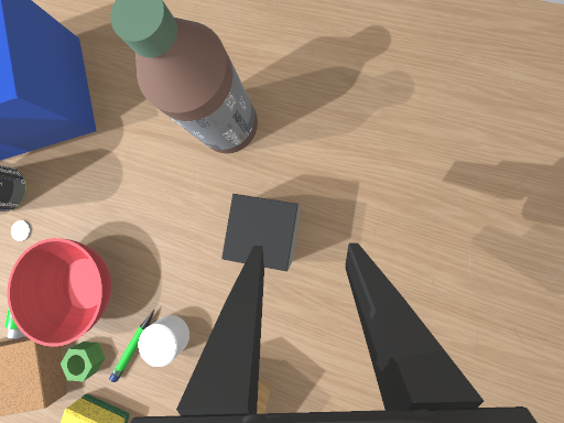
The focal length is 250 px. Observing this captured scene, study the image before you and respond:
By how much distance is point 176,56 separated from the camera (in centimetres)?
14.7

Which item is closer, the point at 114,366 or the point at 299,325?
the point at 299,325

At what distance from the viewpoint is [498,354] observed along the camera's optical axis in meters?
0.23

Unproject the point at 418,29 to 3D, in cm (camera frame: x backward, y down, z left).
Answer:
(-25.5, -18.6, -13.9)

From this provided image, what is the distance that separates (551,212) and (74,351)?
0.49m

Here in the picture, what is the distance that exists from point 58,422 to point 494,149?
54.1 centimetres

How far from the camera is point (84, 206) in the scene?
0.29 metres

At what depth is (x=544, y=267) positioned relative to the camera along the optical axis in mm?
231

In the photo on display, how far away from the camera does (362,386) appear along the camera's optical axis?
0.24m

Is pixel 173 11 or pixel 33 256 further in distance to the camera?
pixel 173 11

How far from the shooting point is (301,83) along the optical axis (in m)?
0.27

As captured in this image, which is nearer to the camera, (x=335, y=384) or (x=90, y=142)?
(x=335, y=384)

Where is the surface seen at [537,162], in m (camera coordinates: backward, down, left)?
(-0.236, -0.046, -0.241)

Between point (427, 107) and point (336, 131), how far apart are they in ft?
0.30

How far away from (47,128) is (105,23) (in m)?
0.14

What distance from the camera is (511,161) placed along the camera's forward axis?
238 millimetres

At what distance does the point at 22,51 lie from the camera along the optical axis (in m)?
0.23
